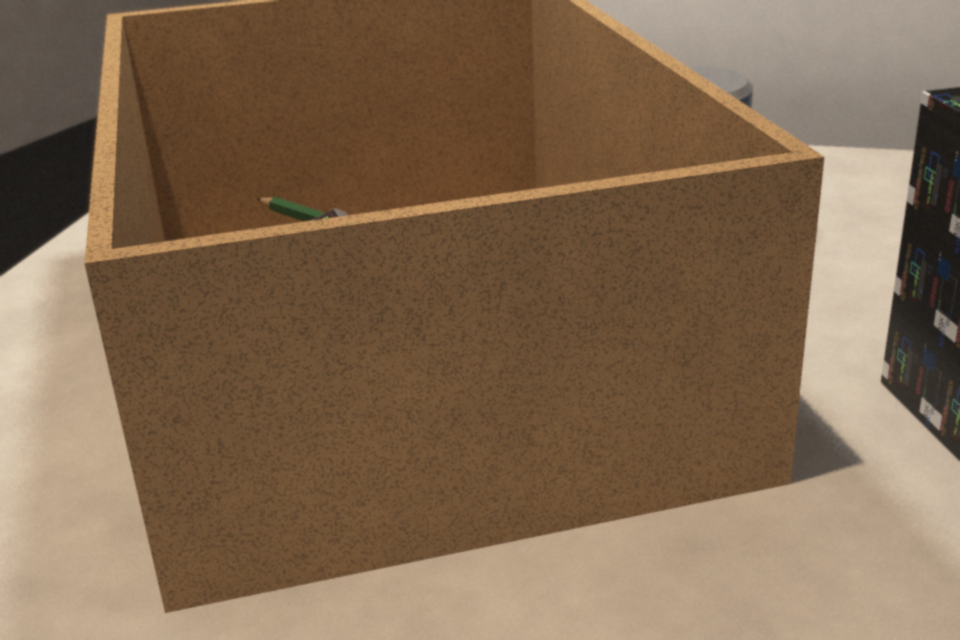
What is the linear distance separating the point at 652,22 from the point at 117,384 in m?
0.752

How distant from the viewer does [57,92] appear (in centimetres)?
347.5

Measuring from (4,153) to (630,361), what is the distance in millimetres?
3236

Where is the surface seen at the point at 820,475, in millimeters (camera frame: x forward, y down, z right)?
(572, 77, 168)

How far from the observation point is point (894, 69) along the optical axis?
40.70 inches

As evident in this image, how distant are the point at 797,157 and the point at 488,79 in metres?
0.395

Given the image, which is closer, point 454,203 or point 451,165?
point 454,203

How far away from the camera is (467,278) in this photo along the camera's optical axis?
46.8 cm

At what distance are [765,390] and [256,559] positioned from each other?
0.243m

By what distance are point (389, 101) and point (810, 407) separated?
14.97 inches

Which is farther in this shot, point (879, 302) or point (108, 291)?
point (879, 302)

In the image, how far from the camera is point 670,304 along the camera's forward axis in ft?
1.638

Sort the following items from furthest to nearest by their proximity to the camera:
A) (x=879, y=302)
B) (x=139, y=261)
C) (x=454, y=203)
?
(x=879, y=302), (x=454, y=203), (x=139, y=261)

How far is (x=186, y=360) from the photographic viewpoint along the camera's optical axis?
0.453 metres

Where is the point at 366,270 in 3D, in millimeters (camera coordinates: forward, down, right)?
(455, -19, -45)

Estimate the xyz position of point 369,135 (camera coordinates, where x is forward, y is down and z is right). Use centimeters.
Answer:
(84.0, -13.4, -8.0)

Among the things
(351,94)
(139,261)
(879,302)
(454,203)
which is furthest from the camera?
(351,94)

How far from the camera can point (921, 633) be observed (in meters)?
0.475

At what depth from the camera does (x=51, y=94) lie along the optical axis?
11.347 ft

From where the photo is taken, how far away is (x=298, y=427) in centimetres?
48.0

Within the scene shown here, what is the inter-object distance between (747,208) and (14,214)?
2.791 metres

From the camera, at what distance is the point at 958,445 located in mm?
575

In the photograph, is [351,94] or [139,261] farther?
[351,94]
